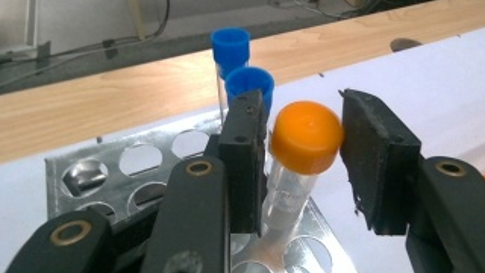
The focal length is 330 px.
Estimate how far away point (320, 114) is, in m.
0.089
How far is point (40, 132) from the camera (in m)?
0.270
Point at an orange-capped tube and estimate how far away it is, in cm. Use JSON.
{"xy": [306, 140], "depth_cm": 9.3}
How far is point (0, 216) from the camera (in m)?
0.201
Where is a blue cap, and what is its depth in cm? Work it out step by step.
Pixel: (231, 38)
Edge pixels: (215, 54), (249, 49)
Size in the image = √((249 − 215)² + (54 − 49)²) = 34 px
Real size ≈ 1.4 cm
Depth = focal length × real size / size in the image = 330 × 1.4 / 34 = 13.6 cm
